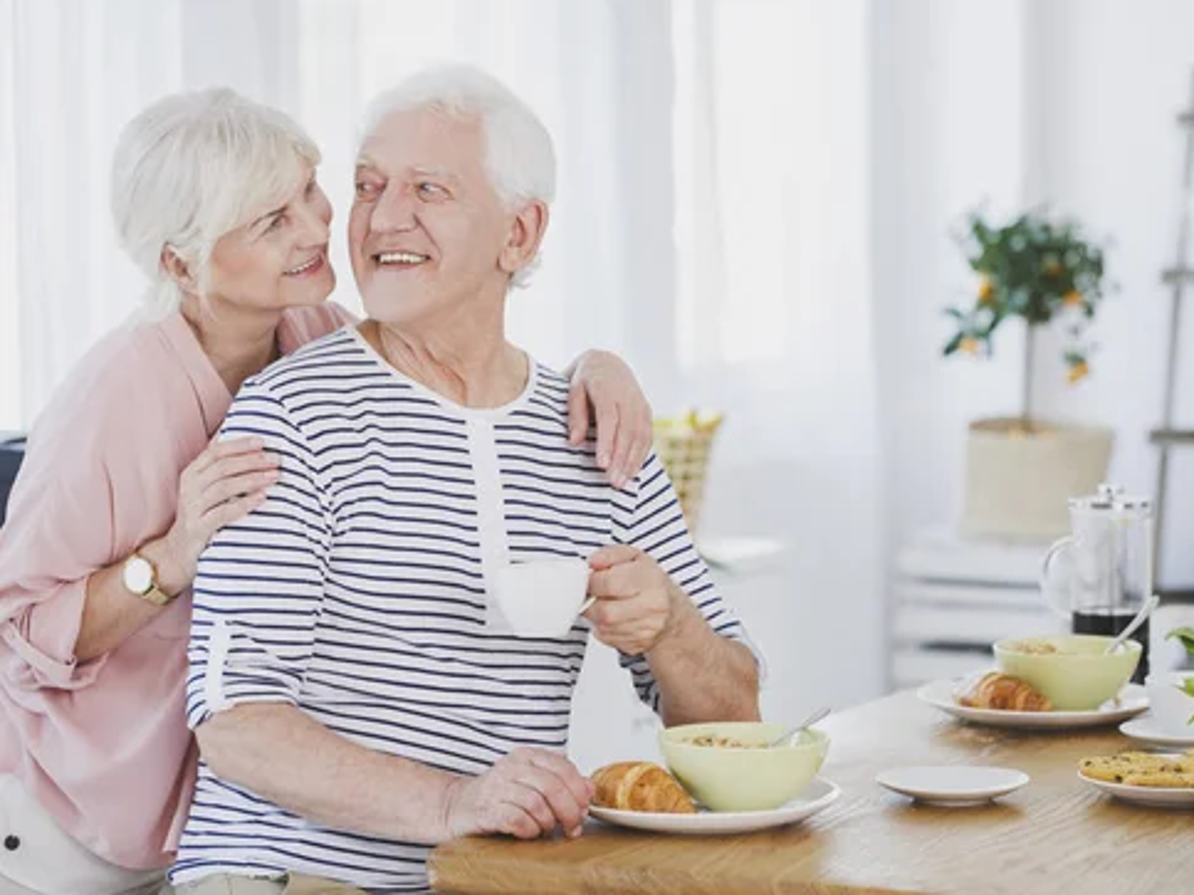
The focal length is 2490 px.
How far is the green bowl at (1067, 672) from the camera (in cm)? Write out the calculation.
Edge pixels: (993, 654), (1141, 654)
Physical size ≈ 16.2 cm
Size in pixels = 1141 - 993 = 148 px
Depth = focal length · physical size / size in pixels = 2490 · 16.2 / 148 = 272.6 cm
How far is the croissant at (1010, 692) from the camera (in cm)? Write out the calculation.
Edge pixels: (959, 698), (1049, 706)
Physical size ≈ 9.8 cm
Size in pixels = √((1049 - 959)² + (706 - 698)²) = 90 px
Depth = focal length · physical size / size in pixels = 2490 · 9.8 / 90 = 271.1 cm
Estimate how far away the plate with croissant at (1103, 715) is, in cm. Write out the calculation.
Edge pixels: (916, 693), (1141, 714)
Physical size ≈ 24.5 cm
Size in pixels = √((1141 - 916)² + (714 - 693)²) = 226 px
Depth = focal length · physical size / size in pixels = 2490 · 24.5 / 226 = 269.9 cm
